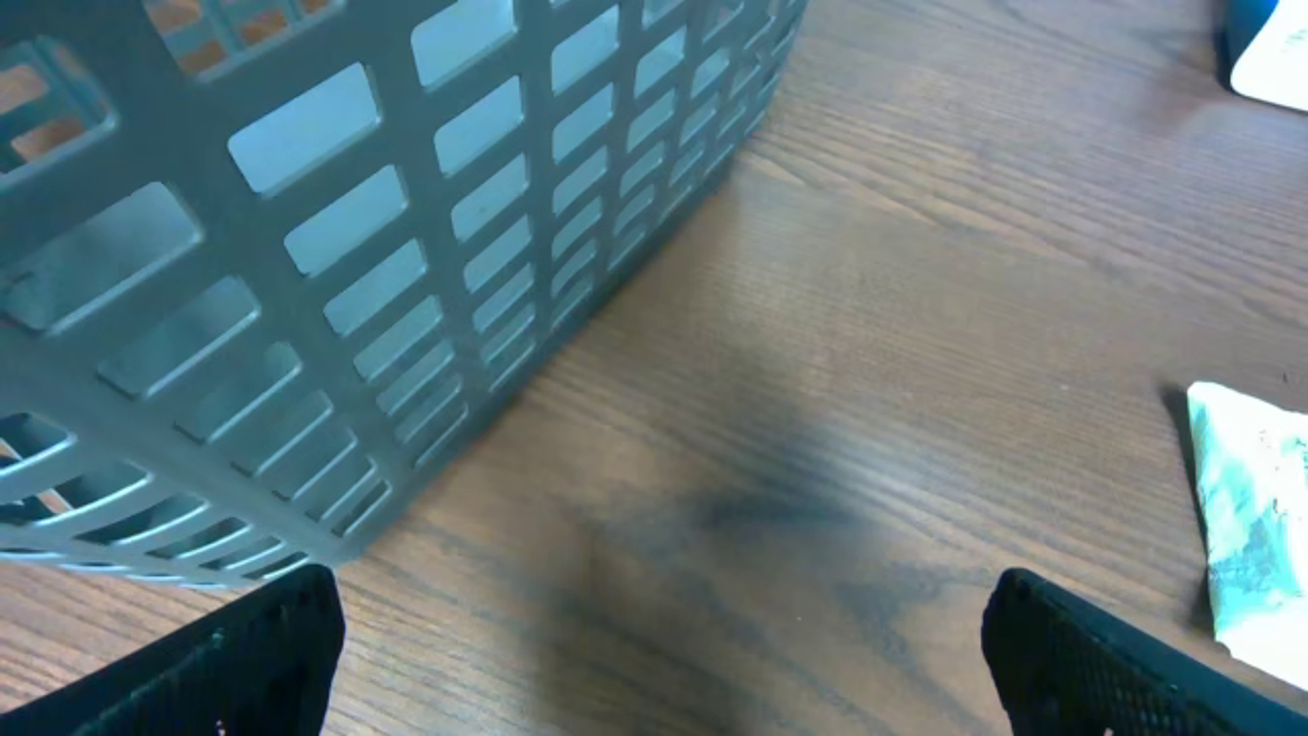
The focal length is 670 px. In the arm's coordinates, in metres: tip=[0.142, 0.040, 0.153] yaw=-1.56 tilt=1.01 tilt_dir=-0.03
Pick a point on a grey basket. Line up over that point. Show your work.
Grey basket: pixel (338, 195)
Going straight down, the gripper lands at: (624, 704)
Gap right in the image ~ -0.059 m
Gap up in the image ~ 0.070 m
Image right, in the arm's axes = (cos(yaw), sin(yaw)) = (cos(-1.56), sin(-1.56)) = (0.011, -1.000)
Image up, in the arm's axes = (-sin(yaw), cos(yaw)) = (1.000, 0.011)
Move = gap right * image right + gap up * image up = -0.059 * (0.011, -1.000) + 0.070 * (1.000, 0.011) = (0.069, 0.060) m
New position = tip + move = (0.142, 0.040) + (0.069, 0.060) = (0.211, 0.100) m
Distance to move = sqrt(0.069**2 + 0.060**2) = 0.091 m
Lined up to begin with (within 0.02 m)? 0.091 >= 0.02, so no
